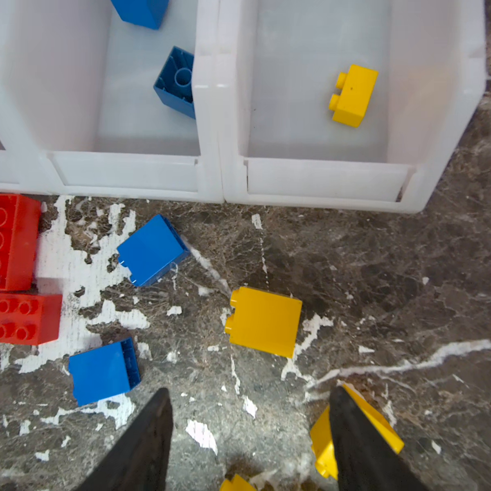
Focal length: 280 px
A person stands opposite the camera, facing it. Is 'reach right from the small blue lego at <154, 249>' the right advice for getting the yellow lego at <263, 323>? no
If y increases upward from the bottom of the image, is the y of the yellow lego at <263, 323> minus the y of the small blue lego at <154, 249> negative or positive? negative
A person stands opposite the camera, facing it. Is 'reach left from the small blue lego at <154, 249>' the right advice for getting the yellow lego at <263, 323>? yes
